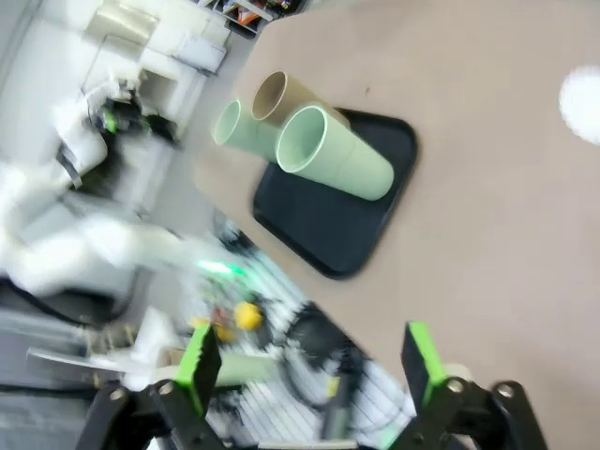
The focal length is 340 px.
The depth of the tray near [332, 227] is 21.4 in.
The width across the mint cup near [320, 150] works out to 3.0 in.
The mint cup near [320, 150] is at a depth of 14.5 in.
